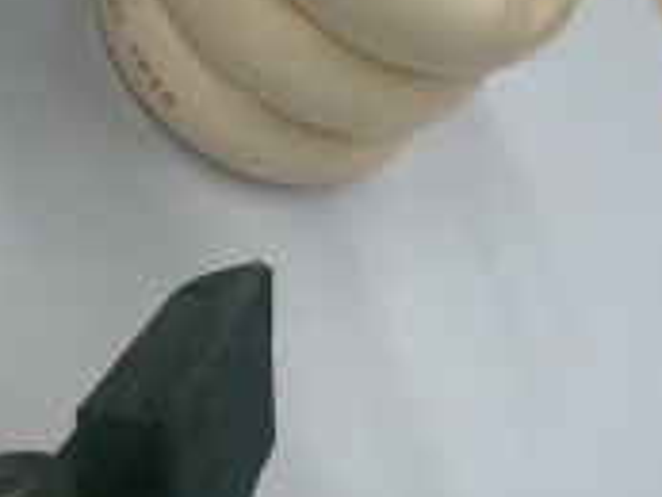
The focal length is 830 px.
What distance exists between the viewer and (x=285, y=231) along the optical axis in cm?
24.2

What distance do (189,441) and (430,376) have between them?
18.5cm

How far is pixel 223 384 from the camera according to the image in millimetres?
82

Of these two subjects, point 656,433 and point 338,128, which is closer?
point 338,128

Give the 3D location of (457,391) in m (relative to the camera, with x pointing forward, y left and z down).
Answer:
(0.255, -0.040, 0.045)

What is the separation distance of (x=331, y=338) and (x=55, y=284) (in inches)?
2.95

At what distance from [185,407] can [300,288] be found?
166 mm

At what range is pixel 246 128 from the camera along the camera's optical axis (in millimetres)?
214

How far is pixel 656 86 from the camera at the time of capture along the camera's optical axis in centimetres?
37.7

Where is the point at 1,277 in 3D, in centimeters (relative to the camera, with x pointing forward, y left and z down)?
(19.8, 7.4, 0.7)

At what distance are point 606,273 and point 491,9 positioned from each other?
168 mm

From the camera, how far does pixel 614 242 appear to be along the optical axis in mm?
320

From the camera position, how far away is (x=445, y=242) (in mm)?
273

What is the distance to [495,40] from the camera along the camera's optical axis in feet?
0.586

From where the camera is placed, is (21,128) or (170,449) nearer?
(170,449)

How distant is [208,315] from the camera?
86mm

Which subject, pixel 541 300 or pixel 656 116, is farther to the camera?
pixel 656 116

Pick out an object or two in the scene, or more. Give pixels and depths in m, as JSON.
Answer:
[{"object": "holder", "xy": [285, 28], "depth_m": 0.184}]
